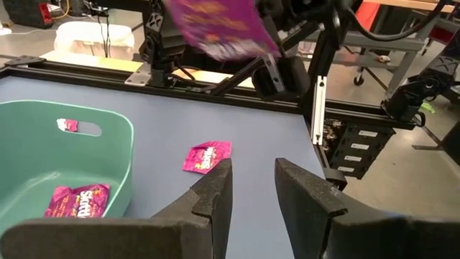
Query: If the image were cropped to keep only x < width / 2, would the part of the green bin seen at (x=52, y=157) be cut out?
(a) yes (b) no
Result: (b) no
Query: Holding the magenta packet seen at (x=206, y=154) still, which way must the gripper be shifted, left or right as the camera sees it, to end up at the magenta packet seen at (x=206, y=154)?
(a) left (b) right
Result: (a) left
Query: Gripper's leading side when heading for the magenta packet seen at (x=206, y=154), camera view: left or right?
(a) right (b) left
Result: (b) left
